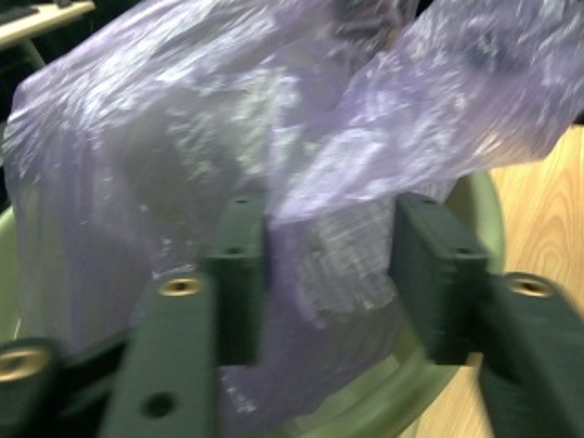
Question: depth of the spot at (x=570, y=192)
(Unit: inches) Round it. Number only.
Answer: 16

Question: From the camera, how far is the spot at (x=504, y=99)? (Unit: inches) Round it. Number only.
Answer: 5

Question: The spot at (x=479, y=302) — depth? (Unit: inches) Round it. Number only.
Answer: 3

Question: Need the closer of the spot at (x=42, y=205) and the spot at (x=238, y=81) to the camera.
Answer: spot at (x=42, y=205)

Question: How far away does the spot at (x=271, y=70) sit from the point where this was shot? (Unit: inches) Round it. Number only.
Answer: 6

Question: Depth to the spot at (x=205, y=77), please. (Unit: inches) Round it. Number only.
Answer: 6

